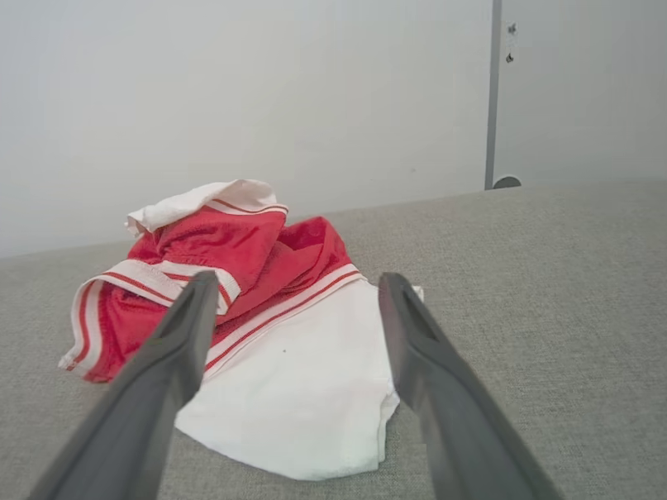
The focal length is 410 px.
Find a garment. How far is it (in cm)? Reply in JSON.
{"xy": [292, 405], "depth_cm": 21.6}
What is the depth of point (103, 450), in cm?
6.0
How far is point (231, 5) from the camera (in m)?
0.478
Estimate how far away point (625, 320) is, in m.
0.227
